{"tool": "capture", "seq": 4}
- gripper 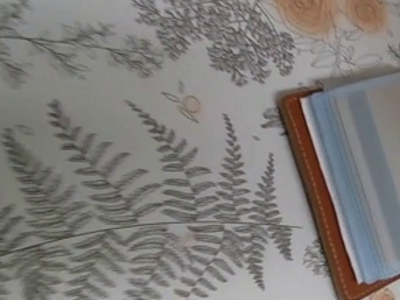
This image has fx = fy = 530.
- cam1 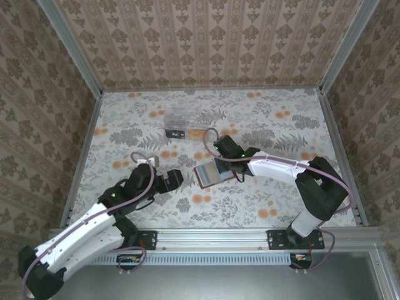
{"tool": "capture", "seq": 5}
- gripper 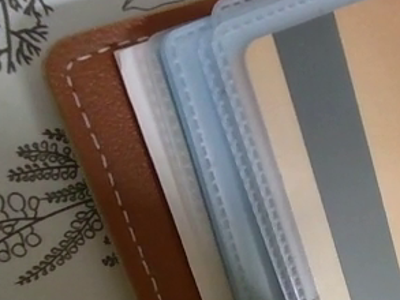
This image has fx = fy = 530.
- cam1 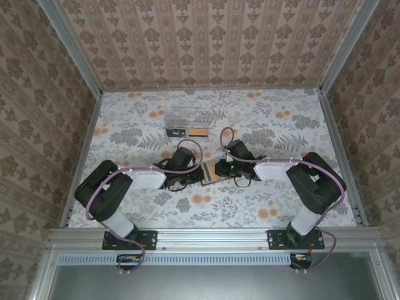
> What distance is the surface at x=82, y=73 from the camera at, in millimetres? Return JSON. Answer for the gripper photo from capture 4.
{"result_mm": 216}
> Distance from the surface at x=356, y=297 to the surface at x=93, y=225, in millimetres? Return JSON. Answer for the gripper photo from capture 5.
{"result_mm": 47}
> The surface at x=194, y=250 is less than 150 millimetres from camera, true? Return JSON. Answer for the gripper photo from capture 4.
{"result": false}
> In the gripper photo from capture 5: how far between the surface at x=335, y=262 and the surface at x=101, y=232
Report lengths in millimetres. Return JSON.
{"result_mm": 39}
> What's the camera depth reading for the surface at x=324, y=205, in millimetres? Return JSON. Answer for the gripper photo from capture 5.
{"result_mm": 87}
